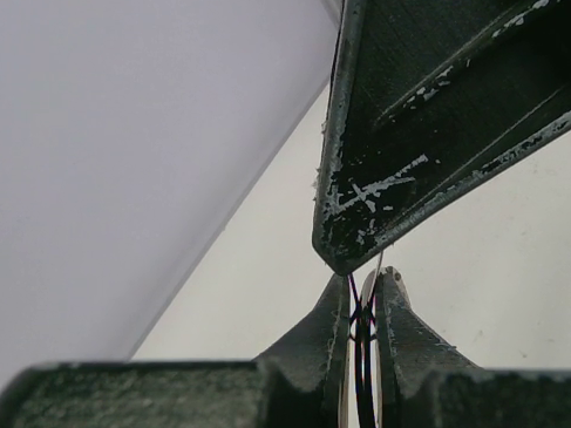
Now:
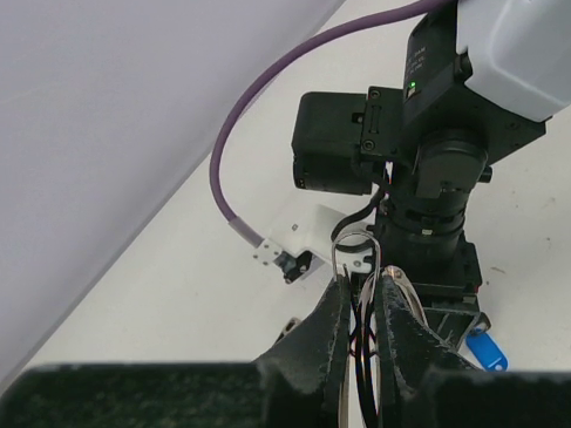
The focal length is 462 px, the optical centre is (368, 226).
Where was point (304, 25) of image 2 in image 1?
[230, 197]
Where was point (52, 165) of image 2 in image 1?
out of view
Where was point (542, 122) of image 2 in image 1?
moved
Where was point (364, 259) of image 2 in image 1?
out of view
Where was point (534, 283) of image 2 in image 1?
hidden
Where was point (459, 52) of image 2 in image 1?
moved
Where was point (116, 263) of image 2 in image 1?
out of view
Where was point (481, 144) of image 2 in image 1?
moved
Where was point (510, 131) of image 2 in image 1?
moved
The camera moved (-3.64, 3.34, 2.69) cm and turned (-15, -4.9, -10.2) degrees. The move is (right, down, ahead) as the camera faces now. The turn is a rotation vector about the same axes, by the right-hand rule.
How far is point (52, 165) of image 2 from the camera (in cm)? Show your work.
Match in image 1: out of view, so can't triangulate
Depth ≈ 60.2 cm
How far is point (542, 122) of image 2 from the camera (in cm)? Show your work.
Match in image 1: it moved, so can't triangulate
Depth ≈ 21.5 cm
